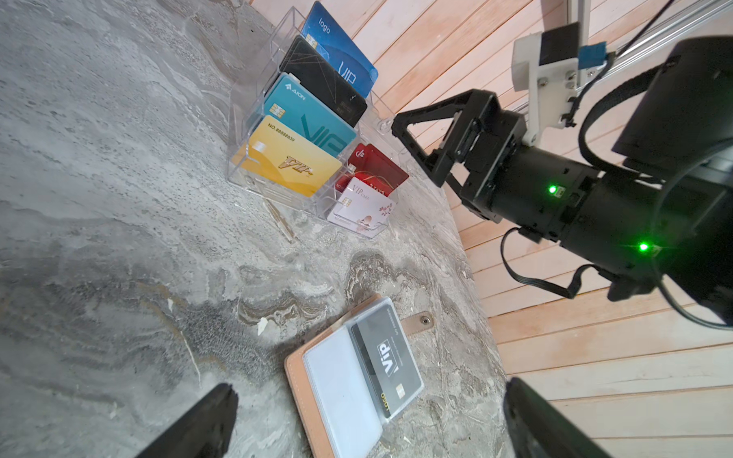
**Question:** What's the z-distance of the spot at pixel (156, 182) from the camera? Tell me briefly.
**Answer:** Estimated at 18.6 cm.

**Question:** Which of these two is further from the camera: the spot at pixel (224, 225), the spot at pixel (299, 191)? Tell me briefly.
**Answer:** The spot at pixel (299, 191), it's more distant.

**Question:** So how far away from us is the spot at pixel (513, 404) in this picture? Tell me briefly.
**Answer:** About 8.5 cm.

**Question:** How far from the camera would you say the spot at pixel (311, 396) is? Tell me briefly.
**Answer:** About 20.3 cm from the camera.

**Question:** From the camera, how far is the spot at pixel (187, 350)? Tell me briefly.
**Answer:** Approximately 16.4 cm.

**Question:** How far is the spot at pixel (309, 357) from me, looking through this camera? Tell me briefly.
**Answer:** Its depth is about 21.3 cm.

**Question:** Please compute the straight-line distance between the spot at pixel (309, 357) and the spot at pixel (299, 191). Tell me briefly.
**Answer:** About 15.3 cm apart.

